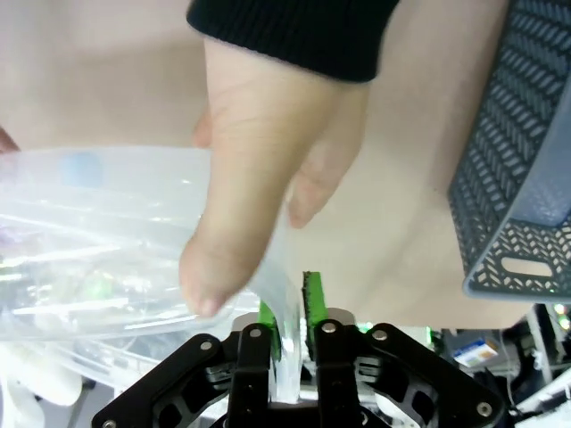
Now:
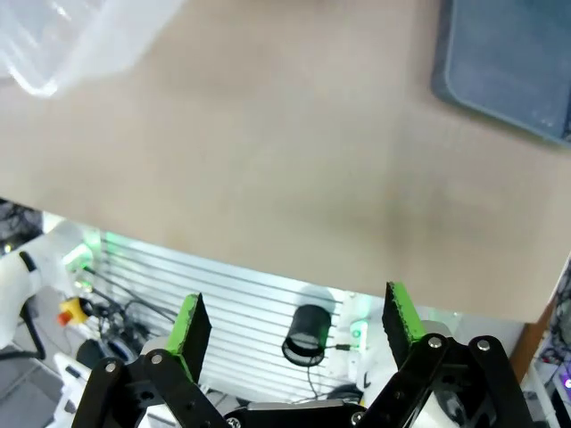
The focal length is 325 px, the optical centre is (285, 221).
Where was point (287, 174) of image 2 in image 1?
[302, 263]
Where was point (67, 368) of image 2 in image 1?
[113, 360]
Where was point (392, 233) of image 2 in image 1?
[394, 293]
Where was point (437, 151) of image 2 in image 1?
[442, 243]
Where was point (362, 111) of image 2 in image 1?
[374, 218]
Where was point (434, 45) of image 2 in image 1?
[459, 156]
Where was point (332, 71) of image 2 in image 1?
[344, 185]
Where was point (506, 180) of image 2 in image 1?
hidden
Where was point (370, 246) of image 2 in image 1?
[376, 301]
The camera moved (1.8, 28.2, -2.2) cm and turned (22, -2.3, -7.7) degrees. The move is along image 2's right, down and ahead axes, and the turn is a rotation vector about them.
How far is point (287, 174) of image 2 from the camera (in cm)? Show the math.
Match in image 1: (302, 263)
Lens distortion: small
Corrected for the turn = (302, 263) rotated by (-22, 2.3, 7.7) degrees = (303, 407)
Disparity in y = 407 - 174 = 233 px
Pixels from centre = 407 - 221 = 186 px
Depth = (focal length × move down - pixels from centre × move ahead) / disparity = (325 × 28.2 - 186 × (-2.2)) / 233 = (9165 - (-409.2)) / 233 = 9574.2 / 233 = 41.1 cm
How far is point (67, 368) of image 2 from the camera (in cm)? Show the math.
Match in image 1: (113, 360)
Lens distortion: too large to triangulate
Depth by eye ≈ 77.0 cm
